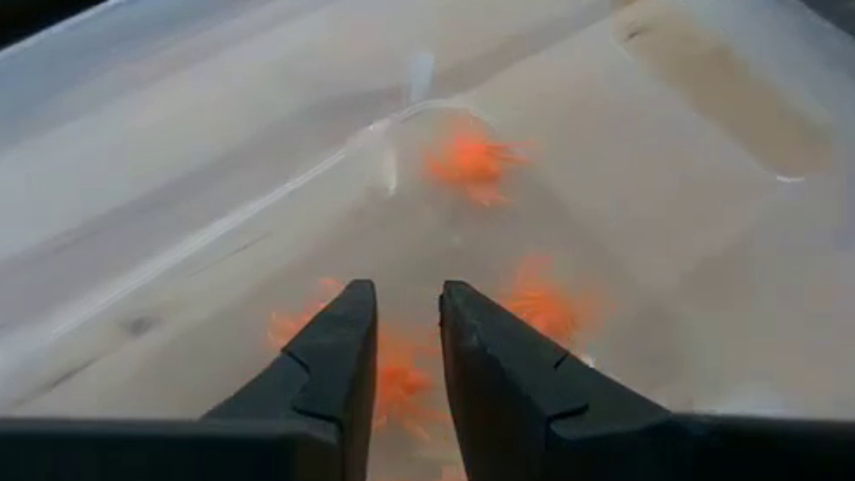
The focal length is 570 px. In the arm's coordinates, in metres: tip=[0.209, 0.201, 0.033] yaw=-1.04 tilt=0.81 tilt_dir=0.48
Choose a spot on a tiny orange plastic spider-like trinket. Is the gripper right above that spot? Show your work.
Tiny orange plastic spider-like trinket: at (279, 326)
Going straight down, the gripper lands at: (391, 362)
Offset right in the image ≈ -0.031 m
Offset up in the image ≈ 0.010 m
Image right, in the arm's axes = (cos(yaw), sin(yaw)) = (cos(-1.04), sin(-1.04)) = (0.506, -0.862)
Image up, in the arm's axes = (-sin(yaw), cos(yaw)) = (0.862, 0.506)
Move = offset right * image right + offset up * image up = -0.031 * (0.506, -0.862) + 0.010 * (0.862, 0.506) = (-0.007, 0.032) m
Goal = tip + move = (0.209, 0.201) + (-0.007, 0.032) = (0.202, 0.233) m
Length of the move = sqrt((-0.007)^2 + 0.032^2) = 0.033 m
Lined up (within 0.02 m)? 0.033 >= 0.02, so no
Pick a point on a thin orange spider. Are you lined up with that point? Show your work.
Thin orange spider: at (469, 162)
Going straight down, the gripper lands at: (391, 362)
Offset right in the image ≈ 0.026 m
Offset up in the image ≈ 0.064 m
Image right, in the arm's axes = (cos(yaw), sin(yaw)) = (cos(-1.04), sin(-1.04)) = (0.506, -0.862)
Image up, in the arm's axes = (-sin(yaw), cos(yaw)) = (0.862, 0.506)
Move = offset right * image right + offset up * image up = 0.026 * (0.506, -0.862) + 0.064 * (0.862, 0.506) = (0.068, 0.010) m
Goal = tip + move = (0.209, 0.201) + (0.068, 0.010) = (0.277, 0.211) m
Length of the move = sqrt(0.068^2 + 0.010^2) = 0.069 m
Lined up (within 0.02 m)? 0.069 >= 0.02, so no
